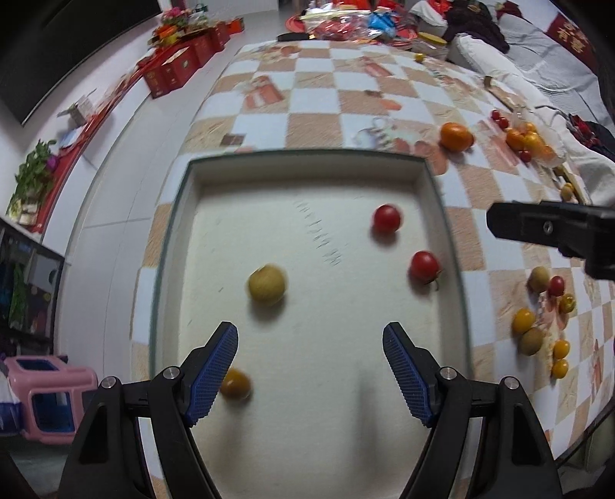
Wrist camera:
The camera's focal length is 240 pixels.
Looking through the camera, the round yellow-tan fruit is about 5.7 inches away.
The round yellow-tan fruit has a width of 1.0 inches.
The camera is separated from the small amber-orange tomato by 5.1 inches.
